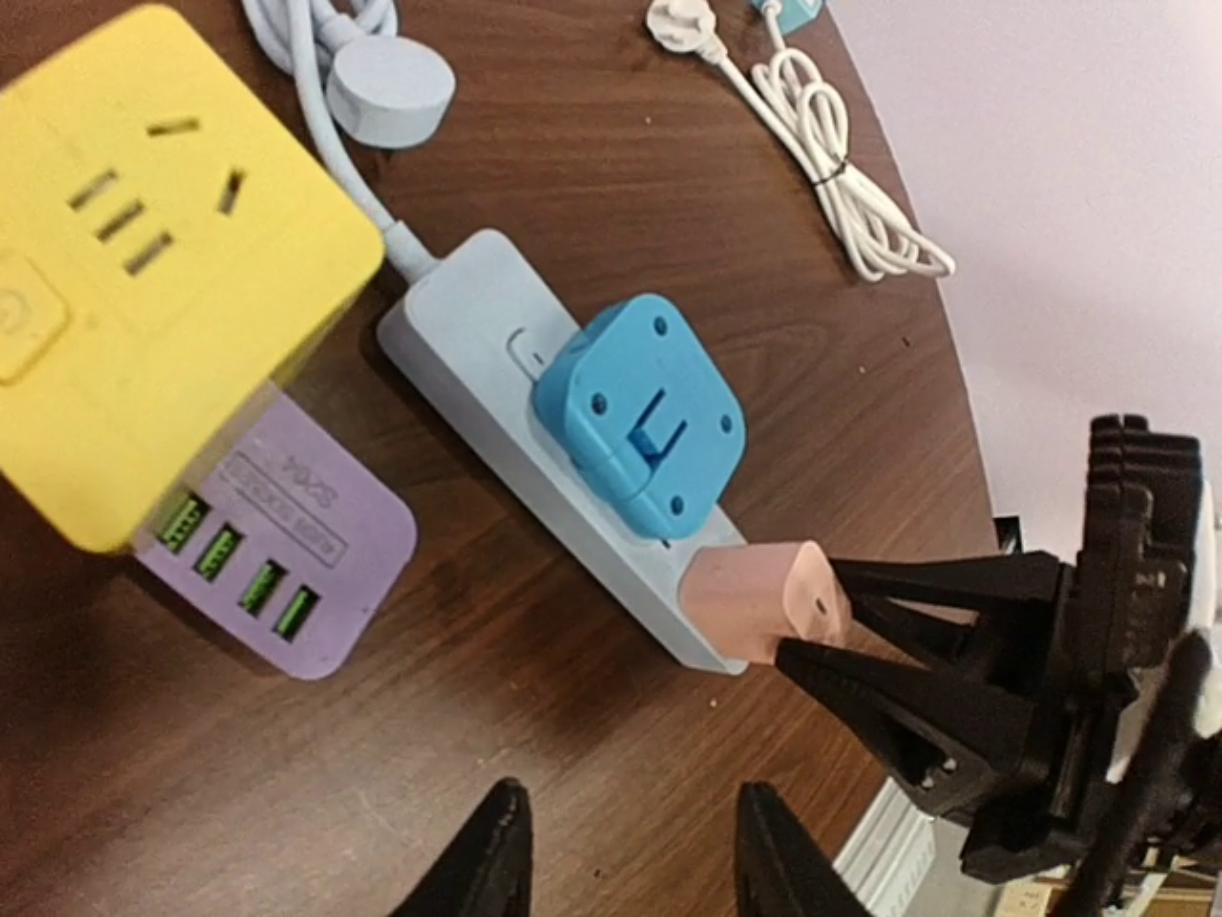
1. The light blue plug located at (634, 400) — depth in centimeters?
Roughly 18 cm
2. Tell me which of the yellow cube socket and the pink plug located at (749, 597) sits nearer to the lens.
The yellow cube socket
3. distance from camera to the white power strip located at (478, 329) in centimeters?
Roughly 17 cm
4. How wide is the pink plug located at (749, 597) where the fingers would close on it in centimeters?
Roughly 5 cm
